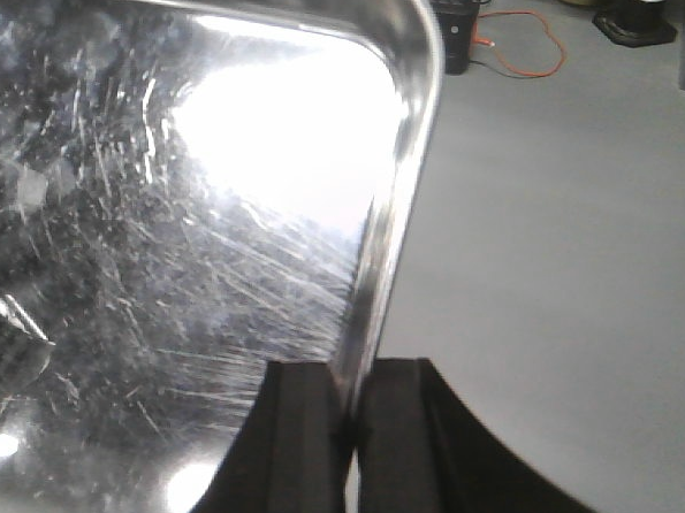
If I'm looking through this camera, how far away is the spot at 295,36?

18.2 cm

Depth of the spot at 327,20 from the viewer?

17.8 cm

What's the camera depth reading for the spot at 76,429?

16.5 cm

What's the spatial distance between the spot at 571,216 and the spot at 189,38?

149.5 cm

